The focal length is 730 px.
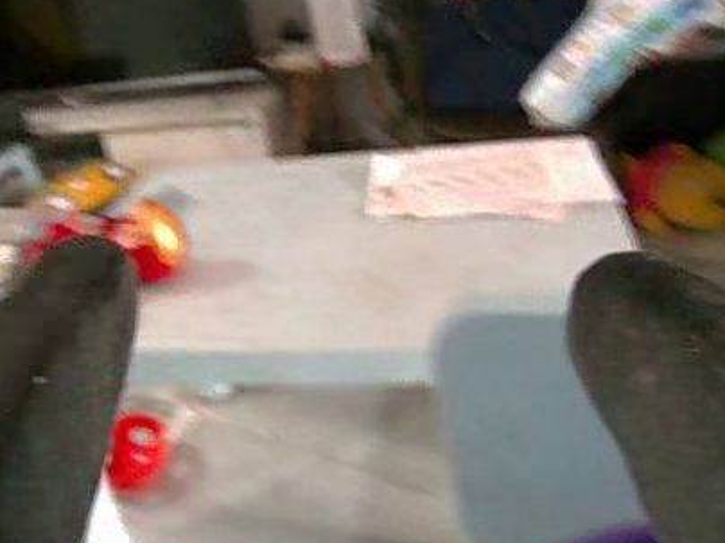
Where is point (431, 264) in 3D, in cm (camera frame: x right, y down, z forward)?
(7.8, -0.9, 85.8)

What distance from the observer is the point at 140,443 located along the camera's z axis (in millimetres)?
1245

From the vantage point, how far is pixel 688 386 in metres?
0.078

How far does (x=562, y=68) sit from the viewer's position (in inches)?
50.20

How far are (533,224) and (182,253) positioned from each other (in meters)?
0.429

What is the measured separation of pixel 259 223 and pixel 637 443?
3.012 ft

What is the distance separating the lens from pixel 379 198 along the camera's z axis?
100.4cm

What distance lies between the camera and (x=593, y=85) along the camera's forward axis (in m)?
1.265

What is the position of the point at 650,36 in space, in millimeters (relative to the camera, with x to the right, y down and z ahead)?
(473, -388, 1212)

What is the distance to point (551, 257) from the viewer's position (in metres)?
0.845

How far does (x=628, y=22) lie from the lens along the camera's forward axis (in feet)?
3.969

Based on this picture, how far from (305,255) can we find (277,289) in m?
0.073

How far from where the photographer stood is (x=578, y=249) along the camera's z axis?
0.852 m

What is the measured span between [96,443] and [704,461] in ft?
0.209

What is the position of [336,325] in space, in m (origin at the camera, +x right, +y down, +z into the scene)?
(-0.029, 0.056, 0.780)

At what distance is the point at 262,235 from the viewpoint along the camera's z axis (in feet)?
3.138

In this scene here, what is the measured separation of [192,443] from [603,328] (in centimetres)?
129.4

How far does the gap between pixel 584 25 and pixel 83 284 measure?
4.309 ft
